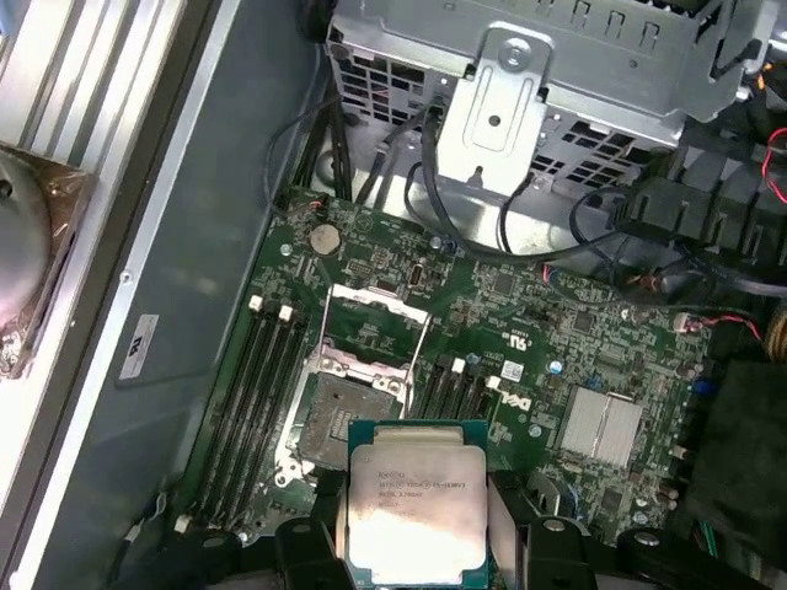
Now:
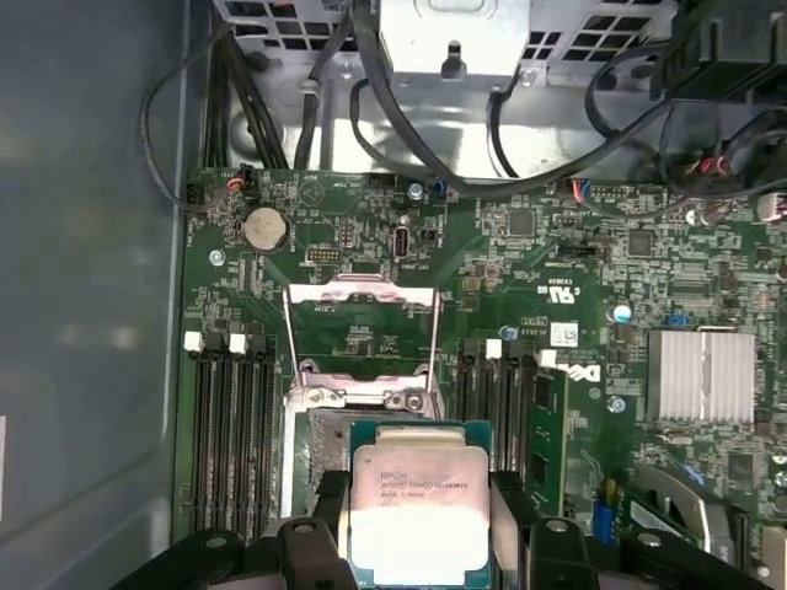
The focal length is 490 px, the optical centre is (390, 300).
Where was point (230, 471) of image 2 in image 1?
[252, 400]
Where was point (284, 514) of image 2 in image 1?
[281, 442]
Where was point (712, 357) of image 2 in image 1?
[611, 415]
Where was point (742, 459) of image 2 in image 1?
[614, 495]
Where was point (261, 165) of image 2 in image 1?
[333, 193]
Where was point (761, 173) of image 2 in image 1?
[682, 297]
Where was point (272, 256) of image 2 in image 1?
[324, 259]
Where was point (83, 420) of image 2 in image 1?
[184, 332]
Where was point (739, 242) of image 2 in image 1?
[654, 341]
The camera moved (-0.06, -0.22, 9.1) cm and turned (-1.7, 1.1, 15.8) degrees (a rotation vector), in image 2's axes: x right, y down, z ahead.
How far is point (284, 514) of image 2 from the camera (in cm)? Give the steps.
Same point in image 1: (281, 442)
Lens distortion: small
Corrected for the turn = (281, 442) rotated by (1.7, -1.1, -15.8) degrees = (313, 452)
Shift in y = 452 - 514 = -62 px
Pixels from centre = 452 - 300 = 152 px
Depth = (focal length × move down - pixels from centre × move ahead) / shift = (490 × (-0.22) - 152 × 9.1) / (-62) = (-107.8 - 1383.2) / (-62) = -1491 / (-62) = 24.0 cm
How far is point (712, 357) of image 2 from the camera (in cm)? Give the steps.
Same point in image 1: (611, 415)
Lens distortion: small
Corrected for the turn = (611, 415) rotated by (1.7, -1.1, -15.8) degrees = (619, 337)
Shift in x = 619 - 712 = -93 px
Pixels from centre = 619 - 390 = 229 px
Depth = (focal length × move right - pixels from centre × move ahead) / shift = (490 × (-0.06) - 229 × 9.1) / (-93) = (-29.4 - 2083.9) / (-93) = -2113.3 / (-93) = 22.7 cm
